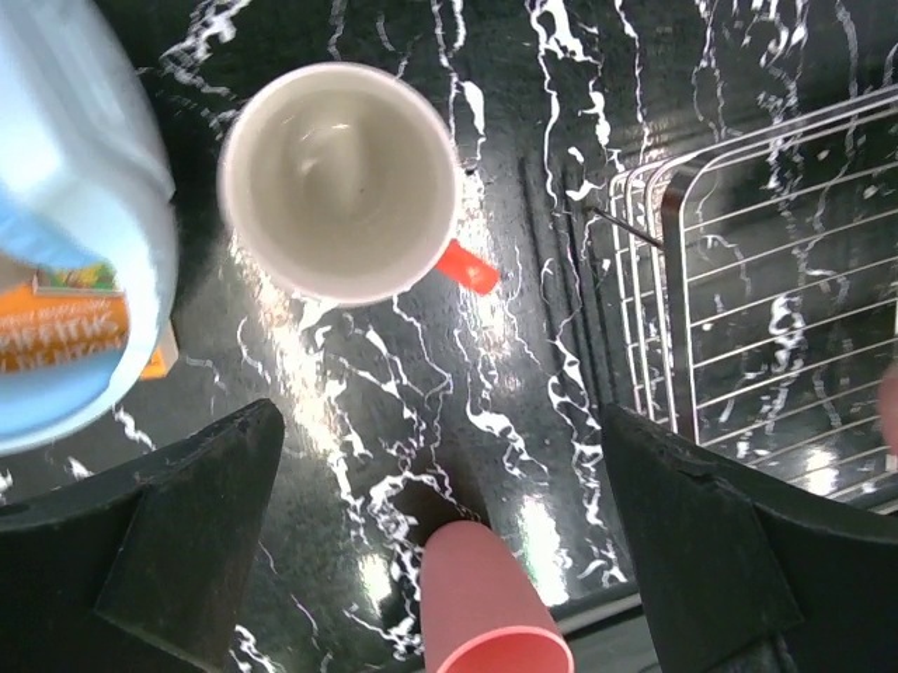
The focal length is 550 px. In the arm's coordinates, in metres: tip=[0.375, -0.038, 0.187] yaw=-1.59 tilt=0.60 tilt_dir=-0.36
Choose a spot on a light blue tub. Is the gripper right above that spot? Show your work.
Light blue tub: at (65, 209)
Going straight down, the gripper lands at: (379, 285)
Offset right in the image ≈ -0.110 m
Offset up in the image ≈ 0.049 m
Image right, in the arm's axes = (cos(yaw), sin(yaw)) = (cos(-1.59), sin(-1.59)) = (-0.019, -1.000)
Image up, in the arm's axes = (-sin(yaw), cos(yaw)) = (1.000, -0.019)
Move = offset right × image right + offset up × image up = -0.110 × (-0.019, -1.000) + 0.049 × (1.000, -0.019) = (0.051, 0.109) m
Goal = tip + move = (0.375, -0.038) + (0.051, 0.109) = (0.426, 0.071) m
Distance to move = √(0.051² + 0.109²) = 0.120 m
Lined up (within 0.02 m)? 0.120 ≥ 0.02, so no
